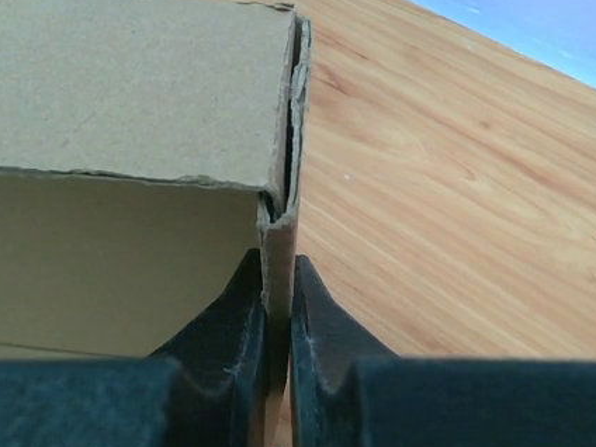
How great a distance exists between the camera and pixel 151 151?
88 mm

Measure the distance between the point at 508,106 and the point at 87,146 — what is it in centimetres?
36.0

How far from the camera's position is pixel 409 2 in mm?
458

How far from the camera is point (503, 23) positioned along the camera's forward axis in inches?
17.43

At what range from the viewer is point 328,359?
7.9 cm

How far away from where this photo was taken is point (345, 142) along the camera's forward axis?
353 millimetres

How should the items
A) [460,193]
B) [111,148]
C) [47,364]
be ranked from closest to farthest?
[47,364] → [111,148] → [460,193]

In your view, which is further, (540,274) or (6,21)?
(540,274)

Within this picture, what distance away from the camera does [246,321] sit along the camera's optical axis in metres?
0.097

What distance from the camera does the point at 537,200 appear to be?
13.28 inches

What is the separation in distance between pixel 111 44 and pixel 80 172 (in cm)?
3.5

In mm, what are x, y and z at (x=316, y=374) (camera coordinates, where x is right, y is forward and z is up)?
(2, 72, -19)

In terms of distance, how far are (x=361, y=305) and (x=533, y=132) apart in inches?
7.43

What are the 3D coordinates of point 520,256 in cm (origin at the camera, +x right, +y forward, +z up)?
(12.5, 31.1, -1.8)

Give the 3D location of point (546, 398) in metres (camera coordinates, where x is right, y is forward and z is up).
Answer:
(0.015, 0.033, -0.010)

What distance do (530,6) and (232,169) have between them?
0.421 meters

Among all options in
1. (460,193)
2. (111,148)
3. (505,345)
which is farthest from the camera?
(460,193)

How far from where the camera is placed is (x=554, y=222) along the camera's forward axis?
0.328m

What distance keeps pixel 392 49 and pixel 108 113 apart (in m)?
0.359

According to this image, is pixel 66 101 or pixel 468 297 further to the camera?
pixel 468 297

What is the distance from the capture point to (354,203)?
32.3 centimetres

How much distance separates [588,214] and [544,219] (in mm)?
30

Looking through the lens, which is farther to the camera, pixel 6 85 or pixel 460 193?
pixel 460 193
